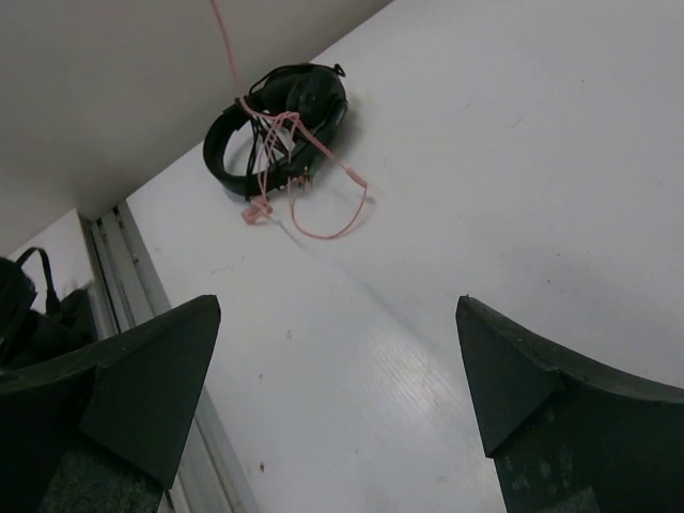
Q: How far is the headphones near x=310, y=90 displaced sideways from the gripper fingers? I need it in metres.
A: left by 0.041 metres
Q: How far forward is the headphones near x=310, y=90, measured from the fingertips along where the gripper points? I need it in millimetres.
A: ~344 millimetres
